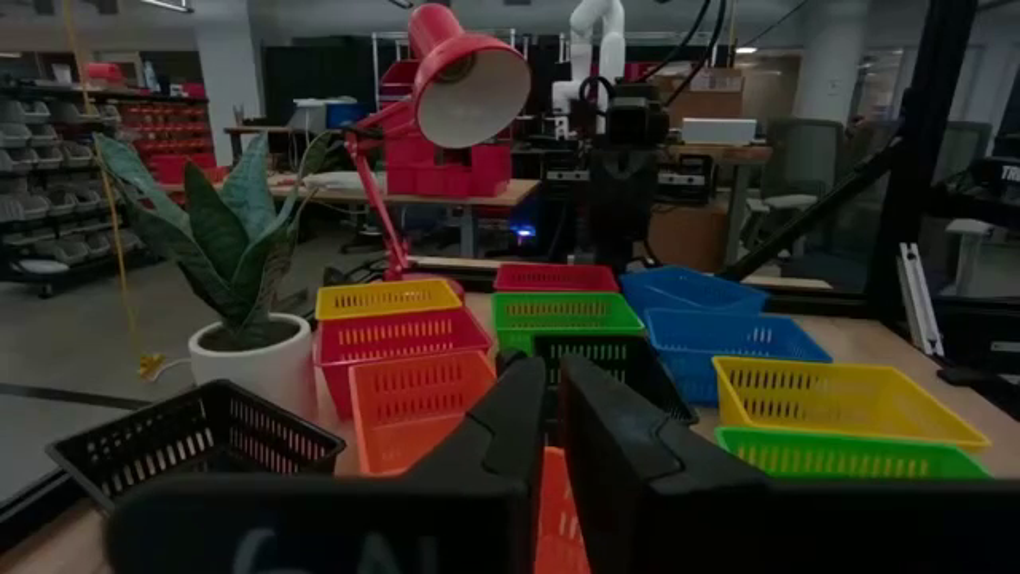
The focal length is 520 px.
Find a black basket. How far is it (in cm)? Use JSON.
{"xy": [214, 429], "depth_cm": 43.0}
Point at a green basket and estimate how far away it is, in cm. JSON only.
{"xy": [529, 313], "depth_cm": 65.9}
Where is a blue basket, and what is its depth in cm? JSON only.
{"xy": [692, 335], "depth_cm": 63.7}
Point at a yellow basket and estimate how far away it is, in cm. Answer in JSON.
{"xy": [781, 396], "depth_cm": 45.3}
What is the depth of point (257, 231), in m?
0.416
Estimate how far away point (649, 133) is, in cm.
57.2
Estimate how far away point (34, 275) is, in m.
3.784
